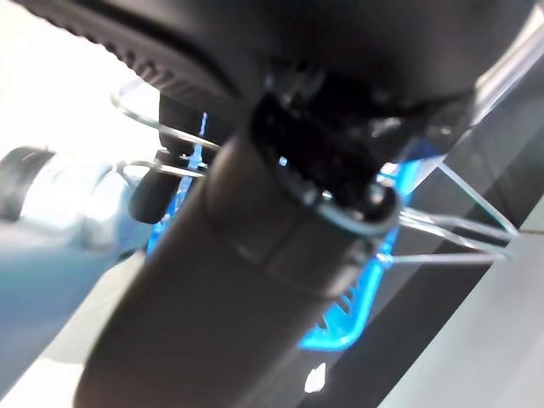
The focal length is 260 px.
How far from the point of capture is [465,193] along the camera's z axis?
0.514m

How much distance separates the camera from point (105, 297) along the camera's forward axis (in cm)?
41.7

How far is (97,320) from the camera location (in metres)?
0.417

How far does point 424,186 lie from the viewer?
0.478 meters

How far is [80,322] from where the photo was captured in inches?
16.19

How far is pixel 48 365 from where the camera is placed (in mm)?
407

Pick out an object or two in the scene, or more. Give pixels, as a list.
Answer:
- blue basket (356, 306)

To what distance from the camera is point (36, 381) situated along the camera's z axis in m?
0.404
